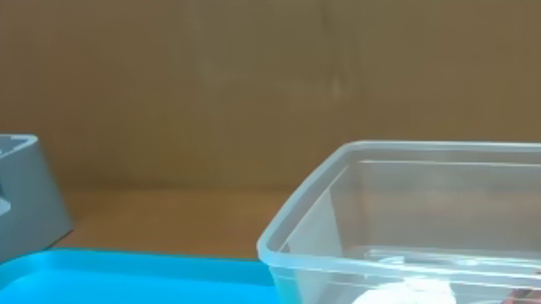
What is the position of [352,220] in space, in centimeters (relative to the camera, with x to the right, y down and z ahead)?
(6.8, 5.5, 46.1)

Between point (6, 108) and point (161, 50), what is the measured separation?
23.7 centimetres

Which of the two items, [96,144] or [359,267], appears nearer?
[359,267]

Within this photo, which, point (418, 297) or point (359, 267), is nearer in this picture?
point (359, 267)

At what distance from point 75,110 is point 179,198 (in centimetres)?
16.6

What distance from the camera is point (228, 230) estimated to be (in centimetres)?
59.9

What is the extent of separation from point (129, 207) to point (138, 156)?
0.223 feet

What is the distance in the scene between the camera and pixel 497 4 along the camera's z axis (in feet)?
1.724

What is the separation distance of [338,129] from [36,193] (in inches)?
12.18

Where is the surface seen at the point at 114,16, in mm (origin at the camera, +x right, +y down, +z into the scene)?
(-163, -143, 671)

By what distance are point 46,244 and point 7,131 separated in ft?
0.748

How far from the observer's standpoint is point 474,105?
566 mm

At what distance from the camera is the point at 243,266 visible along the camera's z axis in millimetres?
486

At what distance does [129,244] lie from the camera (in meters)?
0.603

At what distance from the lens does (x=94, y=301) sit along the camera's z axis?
500 mm

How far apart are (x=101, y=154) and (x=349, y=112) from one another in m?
0.319

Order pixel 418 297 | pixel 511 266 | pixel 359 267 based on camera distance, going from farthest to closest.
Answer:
pixel 511 266 → pixel 418 297 → pixel 359 267

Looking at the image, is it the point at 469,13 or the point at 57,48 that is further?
the point at 57,48

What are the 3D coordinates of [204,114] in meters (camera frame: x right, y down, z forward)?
(-0.071, -0.041, 0.677)

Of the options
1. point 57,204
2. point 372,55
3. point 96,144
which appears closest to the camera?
point 372,55

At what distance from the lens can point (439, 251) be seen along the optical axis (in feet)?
1.518

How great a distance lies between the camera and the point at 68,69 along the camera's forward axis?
28.28 inches

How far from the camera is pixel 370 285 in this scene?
0.299 metres
